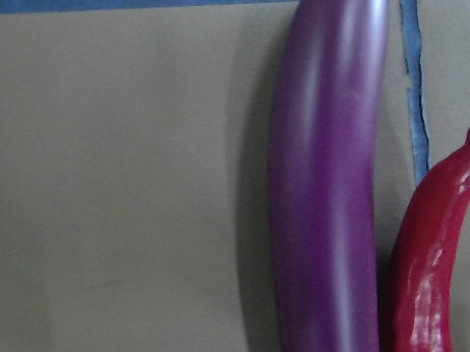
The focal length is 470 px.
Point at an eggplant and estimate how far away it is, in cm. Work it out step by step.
Position in the image: (328, 87)
Edge pixels: (268, 181), (372, 182)
Span in the image = √((372 − 268)² + (182 − 181)²) = 104 px
Actual span ≈ 3.9 cm
Depth = focal length × actual span ÷ span in the image = 470 × 3.9 ÷ 104 = 17.6 cm
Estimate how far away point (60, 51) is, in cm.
18.8
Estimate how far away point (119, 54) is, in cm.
19.3
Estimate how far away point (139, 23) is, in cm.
19.4
